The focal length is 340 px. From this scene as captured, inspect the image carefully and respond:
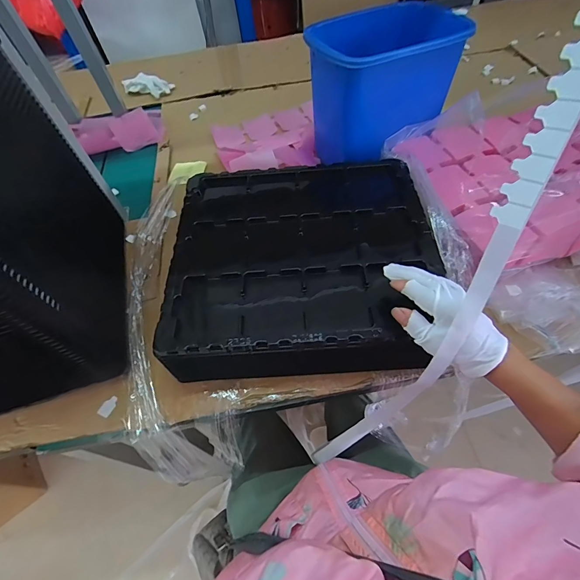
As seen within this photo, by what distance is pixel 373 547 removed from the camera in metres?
0.27

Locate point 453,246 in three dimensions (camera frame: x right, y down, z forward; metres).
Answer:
(0.222, -0.058, 0.458)

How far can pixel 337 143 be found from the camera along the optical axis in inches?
25.12

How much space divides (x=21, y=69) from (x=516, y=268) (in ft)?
2.44

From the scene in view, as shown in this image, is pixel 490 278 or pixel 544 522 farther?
pixel 490 278

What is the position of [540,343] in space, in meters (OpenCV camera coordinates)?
(0.350, 0.075, 0.468)

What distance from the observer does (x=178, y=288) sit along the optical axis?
1.496ft

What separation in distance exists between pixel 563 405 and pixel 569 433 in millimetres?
30

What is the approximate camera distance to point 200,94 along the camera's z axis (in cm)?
96.5

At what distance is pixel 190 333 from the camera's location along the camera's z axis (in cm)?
41.7

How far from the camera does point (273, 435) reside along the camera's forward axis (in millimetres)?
691

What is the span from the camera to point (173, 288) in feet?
1.49

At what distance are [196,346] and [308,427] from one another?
2.744 feet

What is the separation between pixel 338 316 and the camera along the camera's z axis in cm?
43.8

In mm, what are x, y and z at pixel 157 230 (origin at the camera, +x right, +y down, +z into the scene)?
(-234, -104, 602)

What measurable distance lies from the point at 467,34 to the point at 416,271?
1.347ft

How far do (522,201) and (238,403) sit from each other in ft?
1.27

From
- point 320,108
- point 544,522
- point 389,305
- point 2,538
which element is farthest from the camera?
point 2,538

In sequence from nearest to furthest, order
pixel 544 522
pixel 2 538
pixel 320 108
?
pixel 544 522, pixel 320 108, pixel 2 538

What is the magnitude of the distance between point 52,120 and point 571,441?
76.3 centimetres

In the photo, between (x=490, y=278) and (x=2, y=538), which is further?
(x=2, y=538)

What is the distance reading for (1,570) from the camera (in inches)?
38.87
